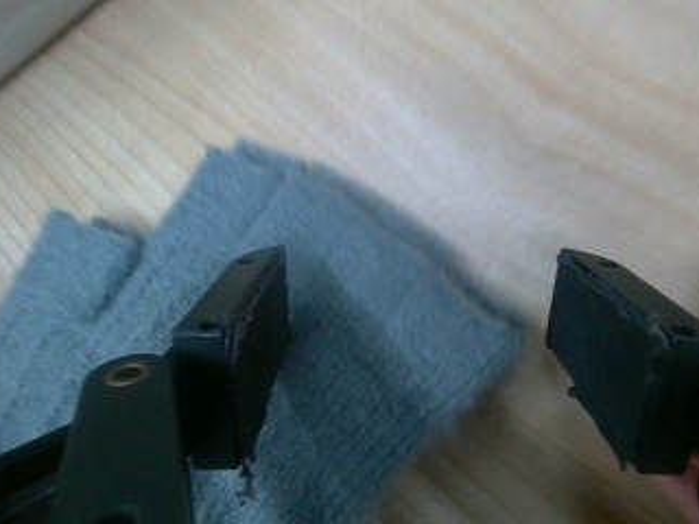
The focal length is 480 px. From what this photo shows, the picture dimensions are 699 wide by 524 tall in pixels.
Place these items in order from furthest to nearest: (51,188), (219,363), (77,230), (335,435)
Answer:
(51,188)
(77,230)
(335,435)
(219,363)

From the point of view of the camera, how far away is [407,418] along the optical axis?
87mm

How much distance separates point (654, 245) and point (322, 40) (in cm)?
11.5

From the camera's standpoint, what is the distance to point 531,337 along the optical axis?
4.41 inches

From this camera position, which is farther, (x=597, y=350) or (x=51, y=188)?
(x=51, y=188)

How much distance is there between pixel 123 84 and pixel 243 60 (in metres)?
0.043

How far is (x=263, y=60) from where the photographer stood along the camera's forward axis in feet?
0.511

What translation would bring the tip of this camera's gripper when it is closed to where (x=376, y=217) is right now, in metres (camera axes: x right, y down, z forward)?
(-0.007, -0.019, 0.018)

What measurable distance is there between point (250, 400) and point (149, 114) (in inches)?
4.68

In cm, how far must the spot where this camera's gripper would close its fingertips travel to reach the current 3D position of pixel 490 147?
4.9

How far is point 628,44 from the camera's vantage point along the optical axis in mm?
132

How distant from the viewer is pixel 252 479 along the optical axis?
8.8 centimetres

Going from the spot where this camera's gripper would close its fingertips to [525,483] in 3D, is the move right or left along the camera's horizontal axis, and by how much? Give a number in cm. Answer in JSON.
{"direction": "right", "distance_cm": 2.4}

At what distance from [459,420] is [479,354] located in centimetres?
1.7

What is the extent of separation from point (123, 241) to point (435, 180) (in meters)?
0.080

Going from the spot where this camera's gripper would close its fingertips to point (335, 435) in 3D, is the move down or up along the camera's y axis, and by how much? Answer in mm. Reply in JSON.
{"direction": "down", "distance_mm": 26}

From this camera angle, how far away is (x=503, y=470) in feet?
0.340

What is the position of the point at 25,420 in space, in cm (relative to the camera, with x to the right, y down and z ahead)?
(-6.9, 3.4, 10.5)

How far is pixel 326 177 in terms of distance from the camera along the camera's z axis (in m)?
0.137

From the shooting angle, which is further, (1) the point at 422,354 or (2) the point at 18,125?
(2) the point at 18,125

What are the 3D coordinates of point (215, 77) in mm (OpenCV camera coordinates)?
(-44, -60, 157)

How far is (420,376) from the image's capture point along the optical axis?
3.44 inches

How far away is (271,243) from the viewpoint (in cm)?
10.6

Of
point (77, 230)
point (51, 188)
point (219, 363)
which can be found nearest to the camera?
point (219, 363)

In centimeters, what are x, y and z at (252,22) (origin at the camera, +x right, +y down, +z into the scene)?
(-3.3, -8.1, 16.2)

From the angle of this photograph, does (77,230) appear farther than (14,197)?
No
